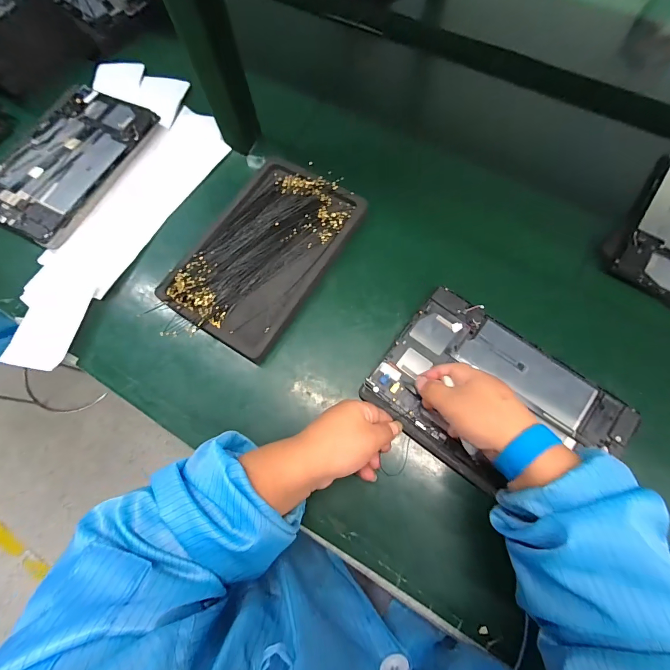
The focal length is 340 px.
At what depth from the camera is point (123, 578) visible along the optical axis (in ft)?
0.675

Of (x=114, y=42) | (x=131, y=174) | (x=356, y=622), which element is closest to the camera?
(x=356, y=622)

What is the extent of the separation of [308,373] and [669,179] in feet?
1.753

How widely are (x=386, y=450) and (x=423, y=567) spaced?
0.114 m

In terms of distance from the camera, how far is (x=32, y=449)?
1.134m

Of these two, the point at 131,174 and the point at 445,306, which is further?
the point at 131,174

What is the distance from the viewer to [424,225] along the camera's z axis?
46.3 cm

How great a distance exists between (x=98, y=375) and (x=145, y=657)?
31.0 cm

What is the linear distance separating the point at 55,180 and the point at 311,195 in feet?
1.155

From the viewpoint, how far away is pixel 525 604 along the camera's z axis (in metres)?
0.253

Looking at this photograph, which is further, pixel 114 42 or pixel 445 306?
pixel 114 42

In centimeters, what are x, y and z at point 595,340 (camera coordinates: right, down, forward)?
(30.4, 0.7, 39.5)

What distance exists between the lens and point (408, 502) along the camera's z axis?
346 mm

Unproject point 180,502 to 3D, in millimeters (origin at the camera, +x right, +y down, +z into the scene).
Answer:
(-111, 120, 243)

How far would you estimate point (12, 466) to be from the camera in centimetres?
110.9

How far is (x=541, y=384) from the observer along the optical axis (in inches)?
14.09

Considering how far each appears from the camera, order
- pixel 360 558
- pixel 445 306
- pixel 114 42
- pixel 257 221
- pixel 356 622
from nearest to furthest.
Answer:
pixel 356 622 < pixel 360 558 < pixel 445 306 < pixel 257 221 < pixel 114 42

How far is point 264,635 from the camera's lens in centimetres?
22.2

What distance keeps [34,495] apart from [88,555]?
1.277 metres

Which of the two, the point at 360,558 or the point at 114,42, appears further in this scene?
the point at 114,42

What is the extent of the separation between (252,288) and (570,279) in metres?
0.389

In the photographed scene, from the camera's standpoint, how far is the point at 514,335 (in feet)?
1.236

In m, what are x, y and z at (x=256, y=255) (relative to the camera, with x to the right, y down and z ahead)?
(-0.097, -0.099, 0.421)
